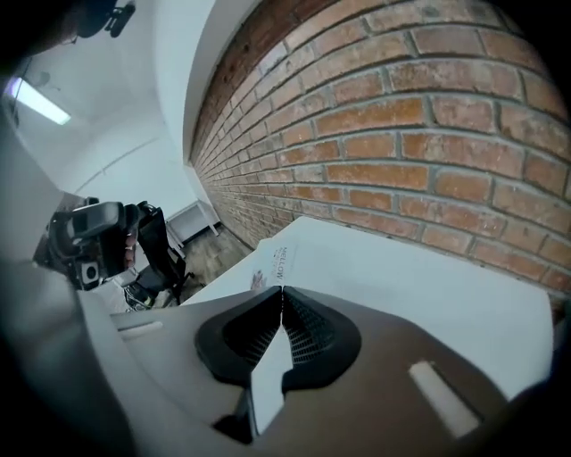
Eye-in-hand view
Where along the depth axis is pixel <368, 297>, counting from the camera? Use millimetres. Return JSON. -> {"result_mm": 199}
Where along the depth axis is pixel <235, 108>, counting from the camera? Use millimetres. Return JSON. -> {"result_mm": 440}
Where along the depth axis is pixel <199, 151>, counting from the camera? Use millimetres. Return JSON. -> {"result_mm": 1184}
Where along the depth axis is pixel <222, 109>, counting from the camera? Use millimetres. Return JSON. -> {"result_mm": 501}
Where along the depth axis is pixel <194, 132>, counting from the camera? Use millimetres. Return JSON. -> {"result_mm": 971}
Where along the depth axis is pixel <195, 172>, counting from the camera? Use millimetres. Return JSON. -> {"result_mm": 2130}
